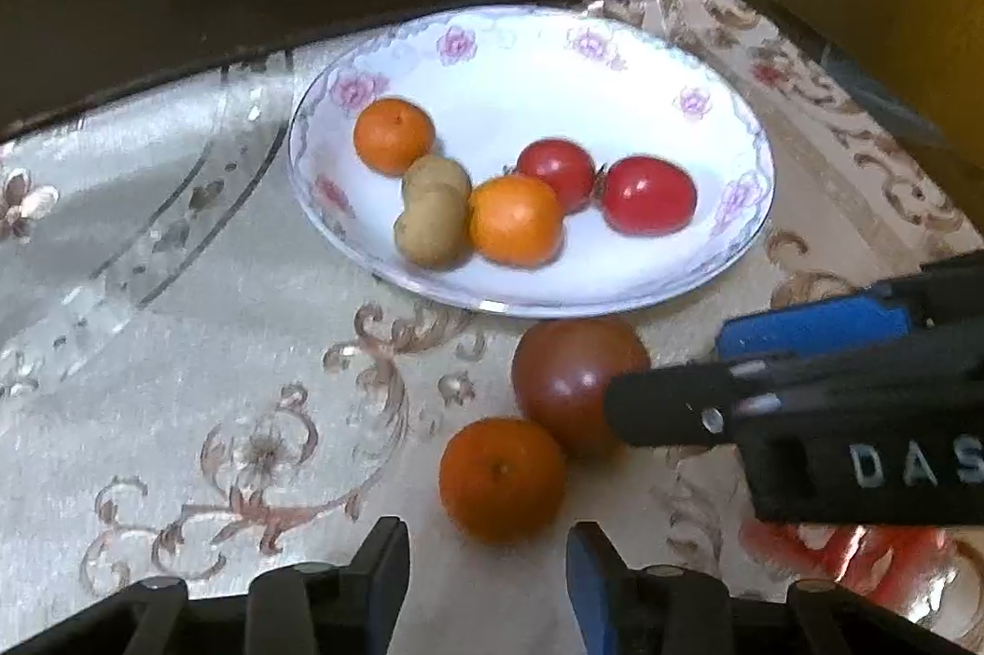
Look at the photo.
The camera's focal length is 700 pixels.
[request] will need to grip the orange mandarin near (503,479), how wide is it
Tell me briefly.
[reply] The orange mandarin near (503,479): about 35 millimeters.
[request] Can you see whether the orange mandarin near (503,479) or the beige cloth near (18,381) is farther from the camera? Answer in a sentence.
[reply] The beige cloth lies farther out.
